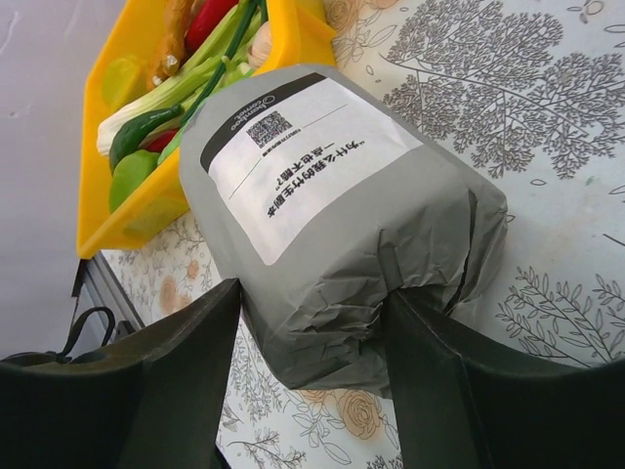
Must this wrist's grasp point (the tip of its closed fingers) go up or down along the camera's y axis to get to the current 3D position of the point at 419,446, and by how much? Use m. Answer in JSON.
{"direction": "down", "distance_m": 0.032}

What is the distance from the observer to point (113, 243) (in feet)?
1.36

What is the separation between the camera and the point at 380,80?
0.742 ft

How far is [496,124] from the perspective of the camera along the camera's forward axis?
17.5 centimetres

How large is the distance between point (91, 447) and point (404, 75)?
0.714 ft

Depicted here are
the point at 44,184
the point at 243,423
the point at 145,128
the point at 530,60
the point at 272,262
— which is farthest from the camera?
the point at 44,184

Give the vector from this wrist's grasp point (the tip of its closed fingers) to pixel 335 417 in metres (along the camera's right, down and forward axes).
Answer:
(0.014, 0.085, 0.072)

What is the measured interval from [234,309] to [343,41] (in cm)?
20.1

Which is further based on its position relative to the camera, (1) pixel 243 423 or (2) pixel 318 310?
(1) pixel 243 423

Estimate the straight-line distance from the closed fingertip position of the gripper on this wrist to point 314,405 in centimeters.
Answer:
11.9

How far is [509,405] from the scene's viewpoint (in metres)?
0.05

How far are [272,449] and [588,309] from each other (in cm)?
20.8

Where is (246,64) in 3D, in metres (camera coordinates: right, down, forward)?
(-0.049, -0.130, 0.285)

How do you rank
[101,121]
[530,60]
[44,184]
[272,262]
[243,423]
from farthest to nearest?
1. [44,184]
2. [101,121]
3. [243,423]
4. [530,60]
5. [272,262]

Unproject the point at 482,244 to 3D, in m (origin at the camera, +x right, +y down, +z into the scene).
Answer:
(0.054, 0.002, 0.122)

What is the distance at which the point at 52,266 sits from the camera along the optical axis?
590 millimetres

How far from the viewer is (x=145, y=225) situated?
39.0cm

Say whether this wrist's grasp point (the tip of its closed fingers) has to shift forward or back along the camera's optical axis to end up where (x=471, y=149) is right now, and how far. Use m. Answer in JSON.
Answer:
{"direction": "forward", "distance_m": 0.033}

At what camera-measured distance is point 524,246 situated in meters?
0.16

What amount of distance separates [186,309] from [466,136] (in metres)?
0.15

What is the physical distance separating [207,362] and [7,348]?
68.4 centimetres

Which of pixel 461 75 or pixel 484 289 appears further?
pixel 461 75

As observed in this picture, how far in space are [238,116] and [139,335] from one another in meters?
0.09

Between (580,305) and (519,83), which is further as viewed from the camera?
(519,83)

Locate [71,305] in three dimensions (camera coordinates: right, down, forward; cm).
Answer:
(-40.1, 11.1, 63.2)

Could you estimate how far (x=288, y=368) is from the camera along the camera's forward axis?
0.401 ft

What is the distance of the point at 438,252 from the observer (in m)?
0.11
